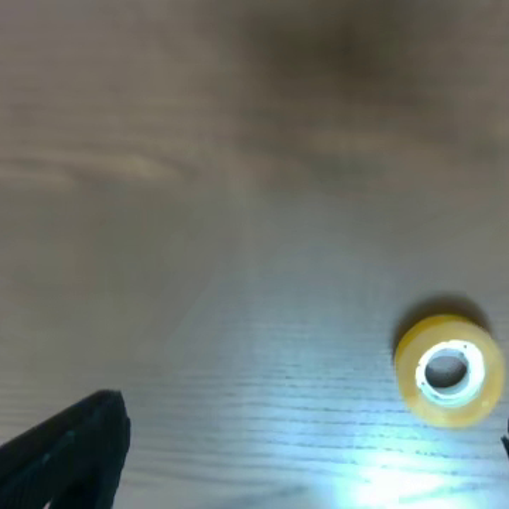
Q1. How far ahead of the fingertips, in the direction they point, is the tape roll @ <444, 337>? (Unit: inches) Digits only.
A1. 4.7

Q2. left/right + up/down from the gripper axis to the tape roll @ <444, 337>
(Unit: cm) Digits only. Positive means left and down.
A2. (-6.8, 6.7)

